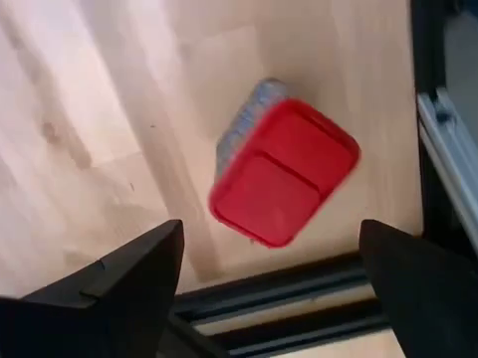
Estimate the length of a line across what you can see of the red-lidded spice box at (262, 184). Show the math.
True span ≈ 6.6 cm
Edges: (231, 228), (317, 110)
Span in the image = sqrt((317 - 231)^2 + (228 - 110)^2) = 146 px
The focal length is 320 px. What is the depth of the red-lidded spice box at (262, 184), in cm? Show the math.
Depth = focal length * true span / span in the image = 320 * 6.6 / 146 = 14.5 cm
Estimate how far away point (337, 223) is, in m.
0.248
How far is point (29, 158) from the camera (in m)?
0.220
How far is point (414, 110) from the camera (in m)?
0.213
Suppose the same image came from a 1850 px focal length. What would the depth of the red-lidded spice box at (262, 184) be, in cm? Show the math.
Depth = focal length * true span / span in the image = 1850 * 6.6 / 146 = 83.6 cm
